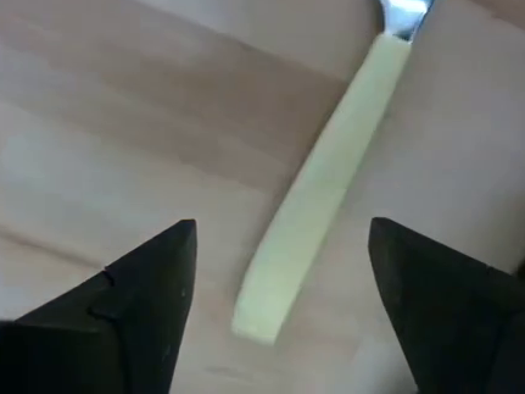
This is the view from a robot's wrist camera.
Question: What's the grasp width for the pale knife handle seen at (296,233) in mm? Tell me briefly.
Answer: Looks like 16 mm.

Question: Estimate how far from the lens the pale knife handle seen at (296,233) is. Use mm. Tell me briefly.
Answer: The depth is 129 mm.

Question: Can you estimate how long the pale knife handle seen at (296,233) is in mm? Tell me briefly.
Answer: That's around 110 mm.

